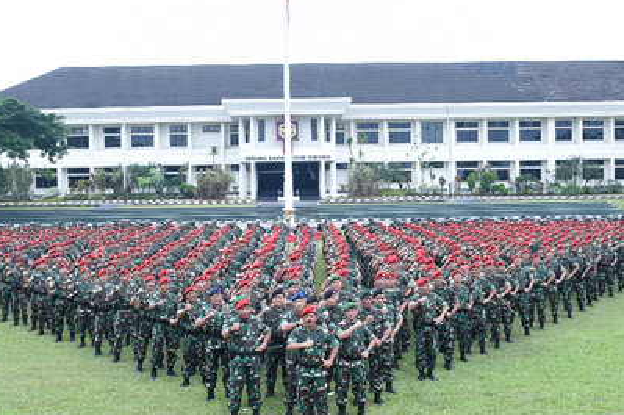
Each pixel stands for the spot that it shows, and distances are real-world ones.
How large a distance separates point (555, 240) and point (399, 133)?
126 feet

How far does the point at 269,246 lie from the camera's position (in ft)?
58.2

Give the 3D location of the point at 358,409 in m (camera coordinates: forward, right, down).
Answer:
(9.30, 0.51, 2.21)

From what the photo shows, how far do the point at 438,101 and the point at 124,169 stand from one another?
68.1 ft

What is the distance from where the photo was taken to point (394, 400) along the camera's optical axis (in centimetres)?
992

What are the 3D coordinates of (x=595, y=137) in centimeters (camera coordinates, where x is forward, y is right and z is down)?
(5716, 1873, -464)

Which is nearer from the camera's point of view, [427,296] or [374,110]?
[427,296]

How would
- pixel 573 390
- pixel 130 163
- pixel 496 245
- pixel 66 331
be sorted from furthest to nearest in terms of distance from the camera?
1. pixel 130 163
2. pixel 496 245
3. pixel 66 331
4. pixel 573 390

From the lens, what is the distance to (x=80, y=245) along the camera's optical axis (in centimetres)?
1993

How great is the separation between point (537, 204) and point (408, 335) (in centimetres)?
3171

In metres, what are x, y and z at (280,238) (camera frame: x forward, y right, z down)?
(20.04, -0.73, 0.73)

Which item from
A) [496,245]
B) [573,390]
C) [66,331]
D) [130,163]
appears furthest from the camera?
[130,163]

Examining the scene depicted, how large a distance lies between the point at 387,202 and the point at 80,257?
2941cm

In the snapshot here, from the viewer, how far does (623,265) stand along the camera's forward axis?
60.3ft

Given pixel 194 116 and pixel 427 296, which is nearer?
pixel 427 296

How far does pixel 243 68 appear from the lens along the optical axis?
2407 inches

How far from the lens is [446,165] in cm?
5630

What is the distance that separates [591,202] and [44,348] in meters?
34.7

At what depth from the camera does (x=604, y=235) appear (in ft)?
62.9

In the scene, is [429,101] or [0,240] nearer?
[0,240]

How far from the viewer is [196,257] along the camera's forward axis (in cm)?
1536

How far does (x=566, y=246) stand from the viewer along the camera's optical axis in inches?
687

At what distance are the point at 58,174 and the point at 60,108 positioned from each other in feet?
13.8
